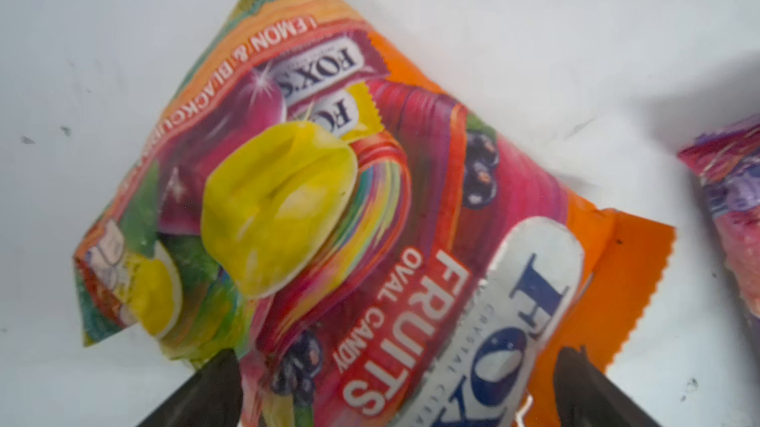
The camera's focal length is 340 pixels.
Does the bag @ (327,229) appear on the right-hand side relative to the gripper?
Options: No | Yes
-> No
